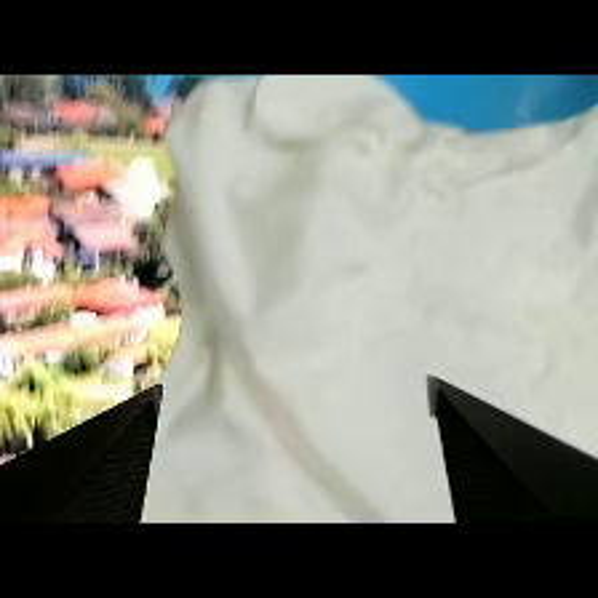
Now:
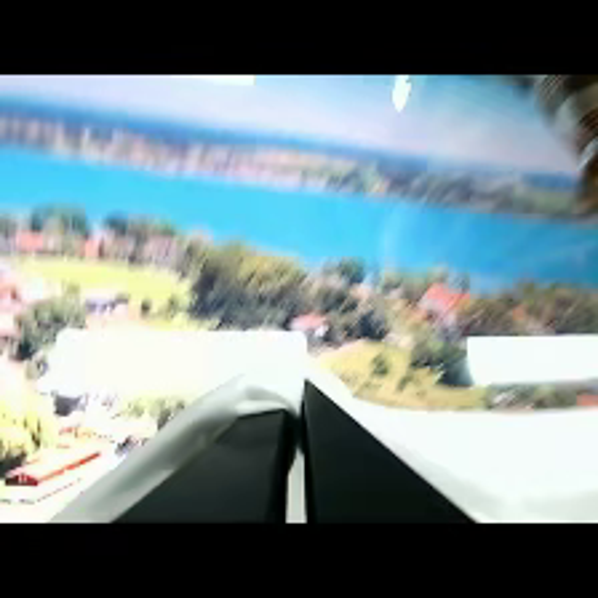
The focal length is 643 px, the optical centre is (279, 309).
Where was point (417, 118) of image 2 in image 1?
out of view
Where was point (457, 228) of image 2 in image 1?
out of view
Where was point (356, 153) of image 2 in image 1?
out of view
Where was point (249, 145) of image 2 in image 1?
out of view
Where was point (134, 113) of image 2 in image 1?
out of view
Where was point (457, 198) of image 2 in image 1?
out of view
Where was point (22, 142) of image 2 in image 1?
out of view
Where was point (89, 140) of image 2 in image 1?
out of view
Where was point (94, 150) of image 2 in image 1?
out of view
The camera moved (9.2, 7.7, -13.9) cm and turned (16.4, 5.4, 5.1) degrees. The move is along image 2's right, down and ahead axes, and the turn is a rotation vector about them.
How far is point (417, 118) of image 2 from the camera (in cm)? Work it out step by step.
Match in image 1: out of view, so can't triangulate
Depth by eye ≈ 85.3 cm
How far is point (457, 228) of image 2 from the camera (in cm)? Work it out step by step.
Match in image 1: out of view, so can't triangulate
Depth by eye ≈ 79.7 cm
